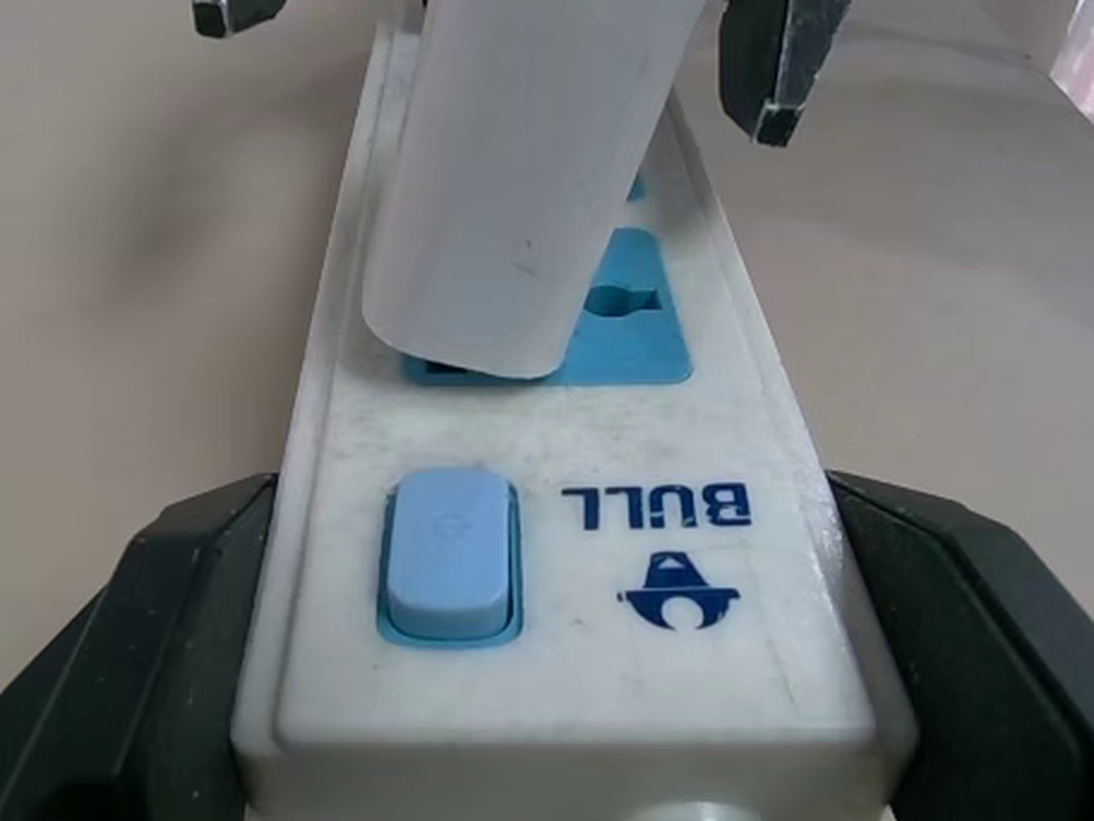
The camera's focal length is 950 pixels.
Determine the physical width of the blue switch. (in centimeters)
1.2 centimeters
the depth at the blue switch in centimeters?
8.4 centimeters
